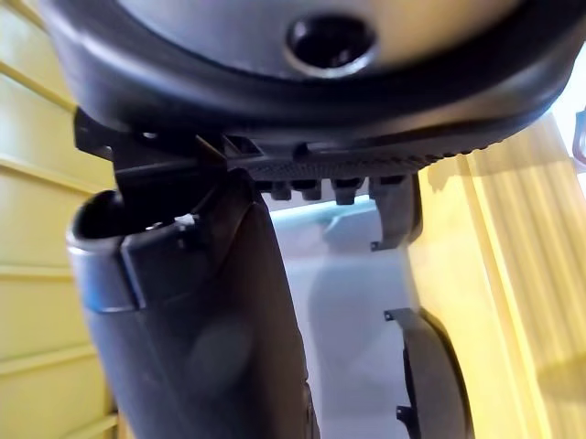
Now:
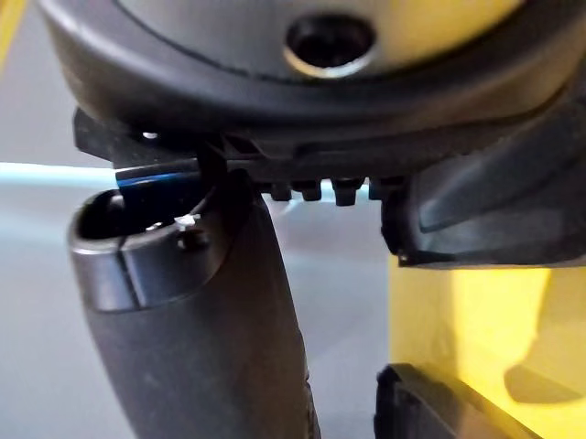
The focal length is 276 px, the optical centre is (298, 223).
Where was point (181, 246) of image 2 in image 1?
on the gripper
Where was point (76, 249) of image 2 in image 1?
on the gripper
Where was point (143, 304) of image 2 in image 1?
on the gripper
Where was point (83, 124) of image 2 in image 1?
on the gripper
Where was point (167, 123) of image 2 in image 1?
on the gripper
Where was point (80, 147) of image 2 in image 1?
on the gripper
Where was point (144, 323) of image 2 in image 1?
on the gripper
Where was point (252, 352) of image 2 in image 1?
on the gripper
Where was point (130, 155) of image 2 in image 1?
on the gripper
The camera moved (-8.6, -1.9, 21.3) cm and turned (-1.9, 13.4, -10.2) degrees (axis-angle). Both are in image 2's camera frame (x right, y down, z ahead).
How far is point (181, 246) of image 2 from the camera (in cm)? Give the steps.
Same point in image 1: it moves with the camera, so can't triangulate
Depth by eye ≈ 4.8 cm
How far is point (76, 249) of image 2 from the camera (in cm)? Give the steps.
Same point in image 1: it moves with the camera, so can't triangulate
Depth by eye ≈ 4.9 cm
